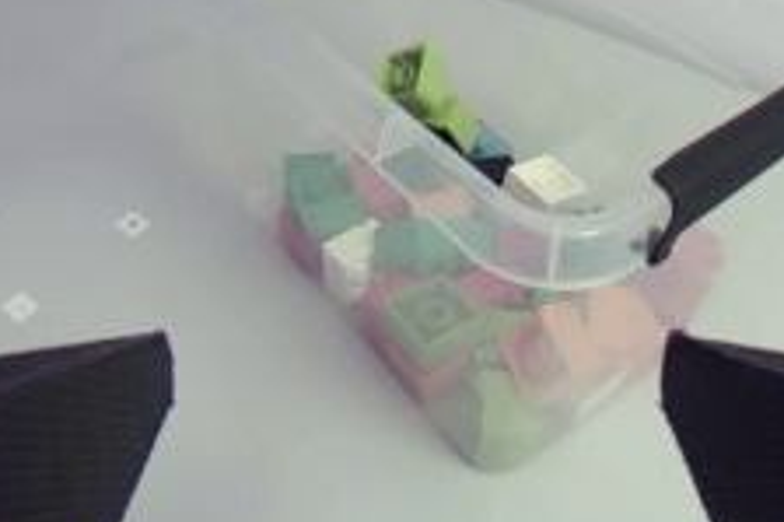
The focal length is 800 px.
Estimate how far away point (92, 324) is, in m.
0.38
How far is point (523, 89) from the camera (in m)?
0.43
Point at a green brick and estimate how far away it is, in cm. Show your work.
Pixel: (439, 327)
Endpoints: (399, 290), (463, 355)
Span in pixels = √((463 - 399)² + (355 - 290)²) = 91 px
Actual span ≈ 3.6 cm
Distance = focal length · actual span / span in pixels = 800 · 3.6 / 91 = 31.6 cm
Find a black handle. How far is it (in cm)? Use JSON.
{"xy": [712, 169], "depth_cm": 21.0}
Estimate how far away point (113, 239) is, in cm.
42.8
